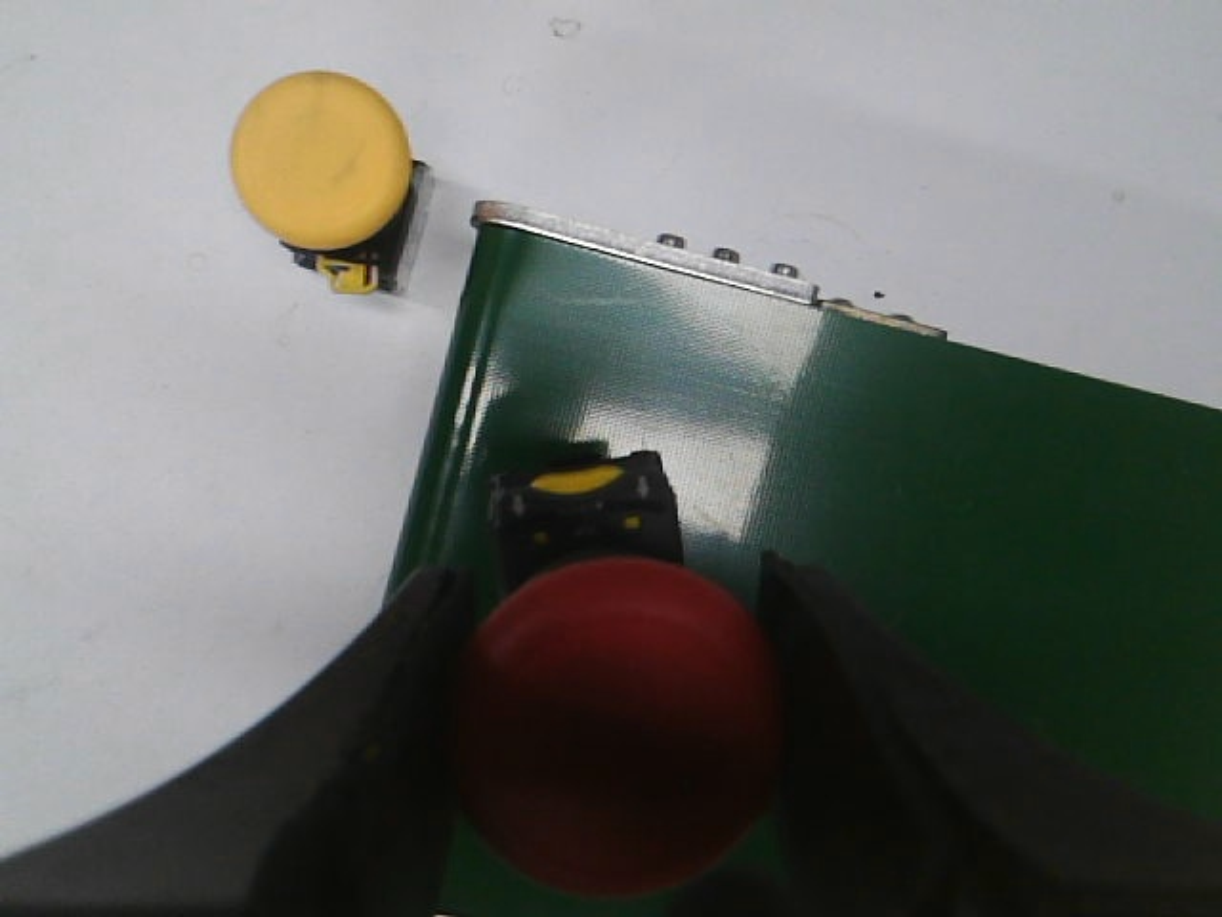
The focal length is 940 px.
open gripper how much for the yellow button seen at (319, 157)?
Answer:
To fit around the yellow button seen at (319, 157), the fingers should spread 3.9 cm.
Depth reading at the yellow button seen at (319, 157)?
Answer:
From where the picture was taken, the yellow button seen at (319, 157) is about 20.7 cm away.
